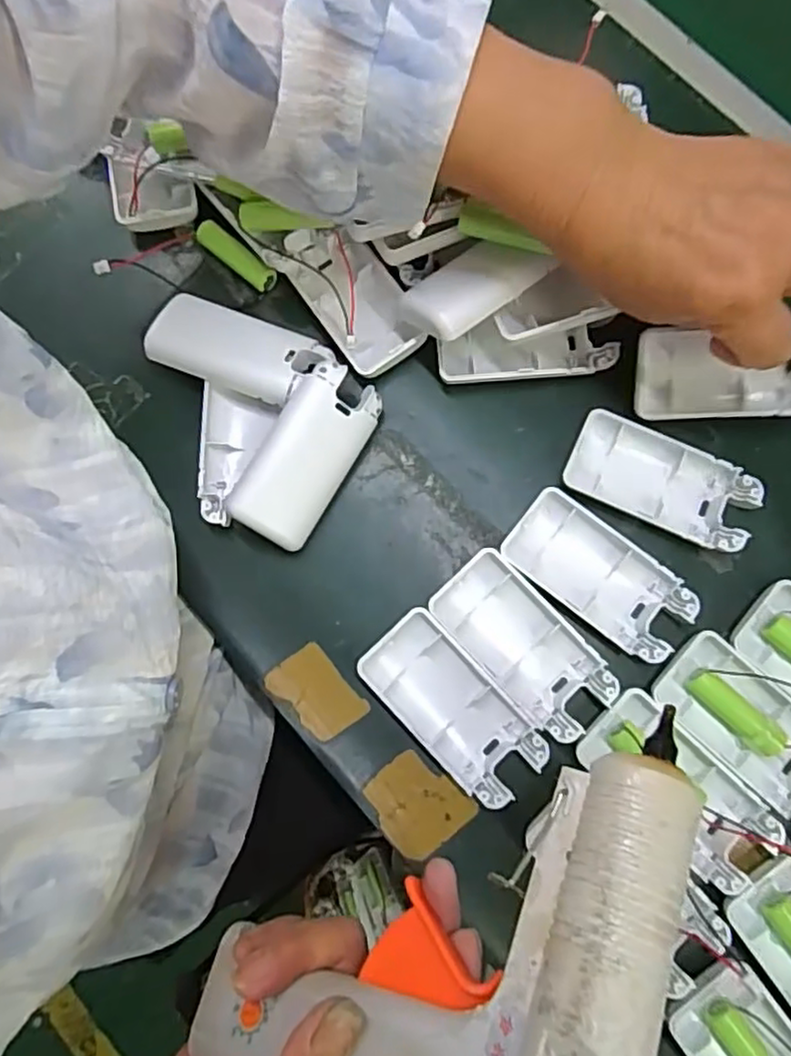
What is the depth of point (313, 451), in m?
0.34
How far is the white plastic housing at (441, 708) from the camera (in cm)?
32.8
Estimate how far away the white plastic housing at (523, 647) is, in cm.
33.2
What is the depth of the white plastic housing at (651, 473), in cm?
34.5
